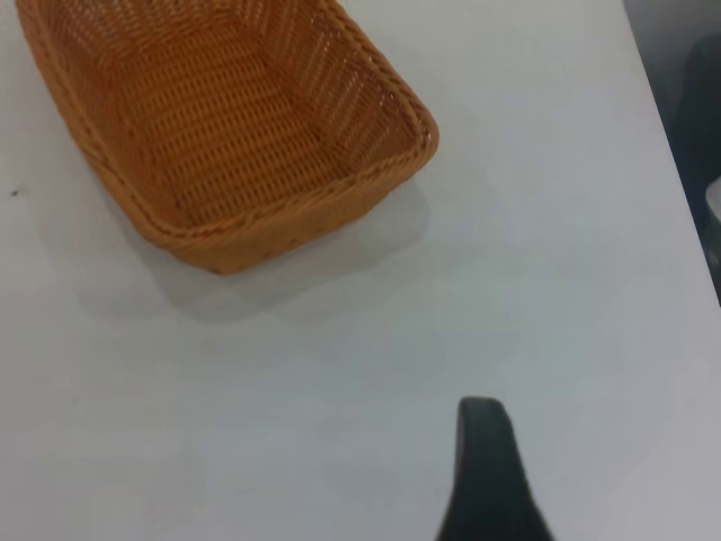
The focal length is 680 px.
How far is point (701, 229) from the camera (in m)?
0.584
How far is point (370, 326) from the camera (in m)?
0.463
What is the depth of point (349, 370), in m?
0.446
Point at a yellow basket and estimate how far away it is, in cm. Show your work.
Position in the image: (372, 174)
Edges: (72, 136), (437, 136)
Size in pixels = 437 - 72 = 365 px
True size ≈ 22.1 cm
Distance from the camera = focal length × true size / size in pixels = 680 × 22.1 / 365 = 41.2 cm
